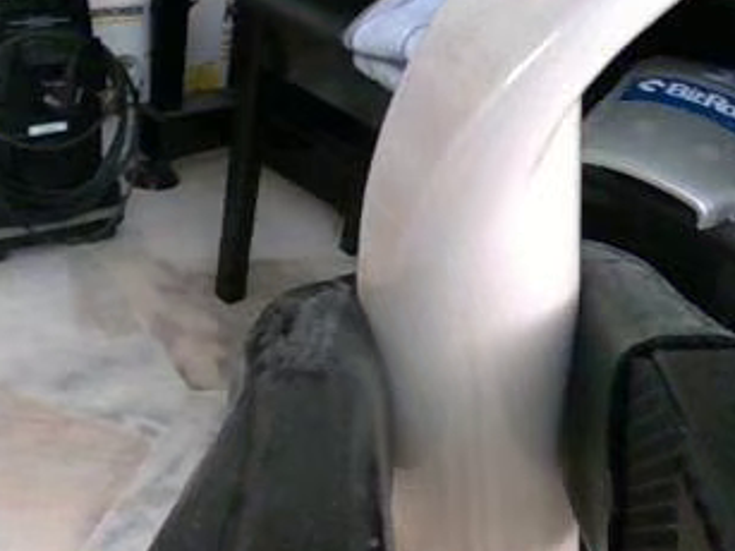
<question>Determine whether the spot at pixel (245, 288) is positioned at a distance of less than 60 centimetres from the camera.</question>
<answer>no</answer>
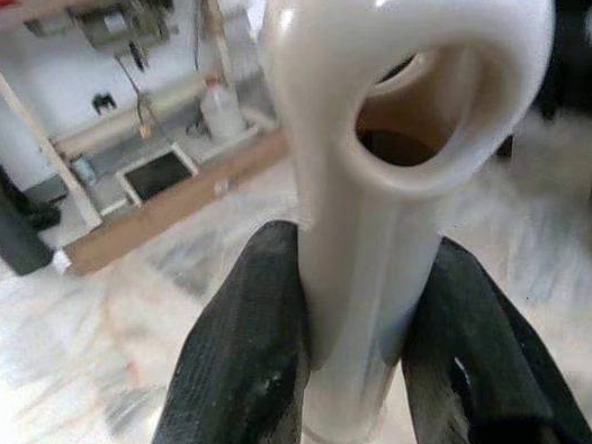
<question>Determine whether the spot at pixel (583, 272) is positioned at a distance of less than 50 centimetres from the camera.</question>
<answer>no</answer>
